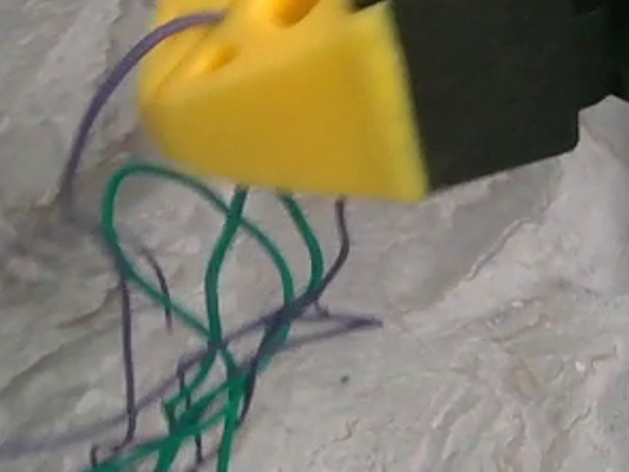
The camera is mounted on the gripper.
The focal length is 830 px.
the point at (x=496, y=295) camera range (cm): 42
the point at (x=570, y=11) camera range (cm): 12
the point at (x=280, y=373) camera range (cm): 37
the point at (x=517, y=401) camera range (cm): 38
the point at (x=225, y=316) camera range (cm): 39
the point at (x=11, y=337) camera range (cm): 36
